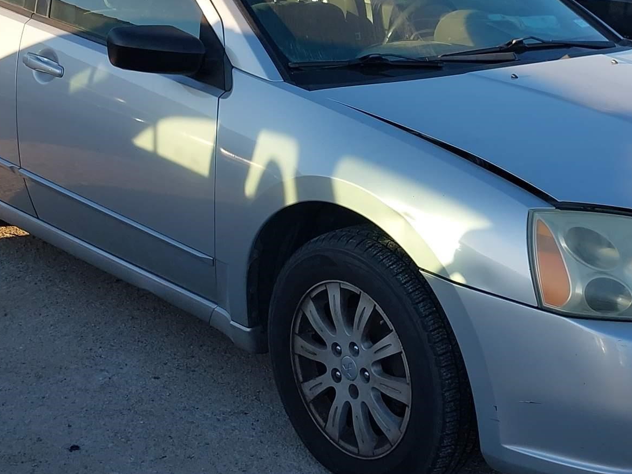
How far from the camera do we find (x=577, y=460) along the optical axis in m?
2.71

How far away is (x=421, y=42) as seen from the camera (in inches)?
148

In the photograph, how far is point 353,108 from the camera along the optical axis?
10.4 ft

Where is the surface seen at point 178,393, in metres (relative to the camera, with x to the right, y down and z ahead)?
(-0.45, 0.51, 3.77)

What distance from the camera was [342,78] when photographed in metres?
3.39

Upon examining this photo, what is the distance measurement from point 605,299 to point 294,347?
993mm

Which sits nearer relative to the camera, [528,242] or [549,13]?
[528,242]

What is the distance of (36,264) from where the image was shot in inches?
191

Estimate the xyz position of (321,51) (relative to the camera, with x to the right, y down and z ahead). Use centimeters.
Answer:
(2, -59, 352)

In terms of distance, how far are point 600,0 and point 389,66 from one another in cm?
402

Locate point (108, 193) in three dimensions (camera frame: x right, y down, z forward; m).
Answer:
(-0.70, -0.15, 3.84)

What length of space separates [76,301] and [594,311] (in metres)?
2.43

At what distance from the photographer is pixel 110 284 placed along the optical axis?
4.63 m

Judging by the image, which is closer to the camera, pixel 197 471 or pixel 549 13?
pixel 197 471

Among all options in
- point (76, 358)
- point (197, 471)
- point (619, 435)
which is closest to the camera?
point (619, 435)

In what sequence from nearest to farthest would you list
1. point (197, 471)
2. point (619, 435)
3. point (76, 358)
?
point (619, 435) < point (197, 471) < point (76, 358)

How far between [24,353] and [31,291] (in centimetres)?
57

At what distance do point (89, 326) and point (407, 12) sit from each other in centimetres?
165

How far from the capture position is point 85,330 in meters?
4.22

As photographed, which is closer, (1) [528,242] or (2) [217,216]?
(1) [528,242]

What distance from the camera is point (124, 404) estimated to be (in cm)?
368

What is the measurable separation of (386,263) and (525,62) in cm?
117

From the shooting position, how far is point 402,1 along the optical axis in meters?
3.92
